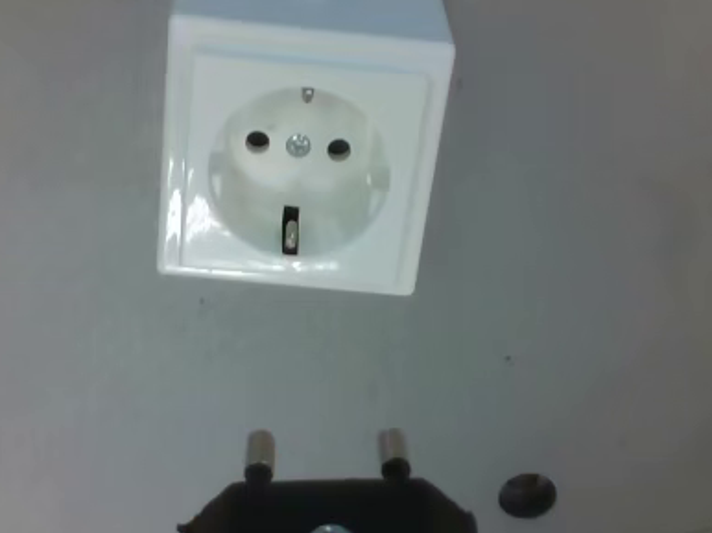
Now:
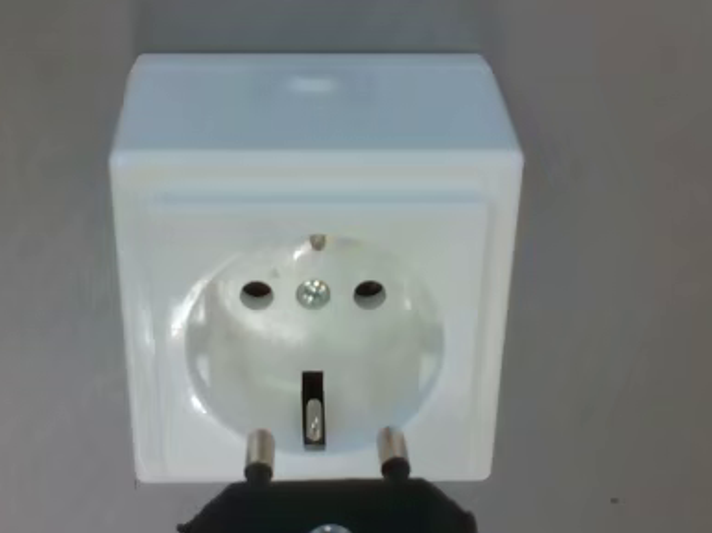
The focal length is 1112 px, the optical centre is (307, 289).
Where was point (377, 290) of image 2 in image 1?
[344, 148]
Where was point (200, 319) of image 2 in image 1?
[219, 149]
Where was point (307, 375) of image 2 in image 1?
[287, 208]
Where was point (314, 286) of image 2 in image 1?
[299, 140]
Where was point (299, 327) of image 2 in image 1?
[286, 171]
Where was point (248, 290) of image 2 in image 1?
[251, 139]
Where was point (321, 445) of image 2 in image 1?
[294, 253]
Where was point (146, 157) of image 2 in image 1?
[196, 20]
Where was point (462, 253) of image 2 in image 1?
[408, 114]
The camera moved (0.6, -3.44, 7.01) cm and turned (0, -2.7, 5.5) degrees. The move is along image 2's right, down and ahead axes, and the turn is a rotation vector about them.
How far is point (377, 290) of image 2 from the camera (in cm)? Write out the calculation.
Match in image 1: (344, 148)
Lens distortion: small
Without the rotation = (344, 148) rotated by (0, 2.7, -5.5) degrees = (383, 142)
Parallax in y = 142 − 290 = -148 px
Pixels from centre = 142 − 289 = -147 px
Depth = (focal length × move down − pixels from centre × move ahead) ÷ parallax = (1112 × (-3.44) − (-147) × 7.01) ÷ (-148) = (-3825.28 − (-1030.47)) ÷ (-148) = -2794.81 ÷ (-148) = 18.9 cm
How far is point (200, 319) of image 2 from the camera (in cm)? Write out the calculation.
Match in image 1: (219, 149)
Lens distortion: small
Without the rotation = (219, 149) rotated by (0, 2.7, -5.5) degrees = (259, 156)
Parallax in y = 156 − 319 = -163 px
Pixels from centre = 156 − 289 = -133 px
Depth = (focal length × move down − pixels from centre × move ahead) ÷ parallax = (1112 × (-3.44) − (-133) × 7.01) ÷ (-163) = (-3825.28 − (-932.33)) ÷ (-163) = -2892.95 ÷ (-163) = 17.7 cm
